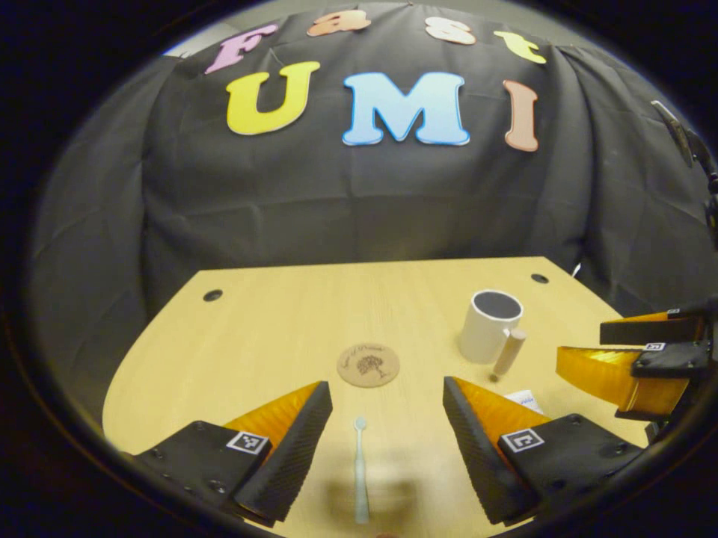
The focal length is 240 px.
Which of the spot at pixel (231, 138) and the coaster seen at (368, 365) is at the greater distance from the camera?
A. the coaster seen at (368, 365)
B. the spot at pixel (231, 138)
B
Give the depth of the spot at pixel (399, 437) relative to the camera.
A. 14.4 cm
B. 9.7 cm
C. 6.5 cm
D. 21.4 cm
D
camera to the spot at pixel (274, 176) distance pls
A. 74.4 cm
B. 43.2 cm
A
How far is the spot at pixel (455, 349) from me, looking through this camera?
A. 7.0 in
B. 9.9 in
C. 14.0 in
C
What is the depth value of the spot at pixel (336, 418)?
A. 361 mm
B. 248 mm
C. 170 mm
B
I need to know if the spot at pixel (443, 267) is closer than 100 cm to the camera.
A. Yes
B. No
A
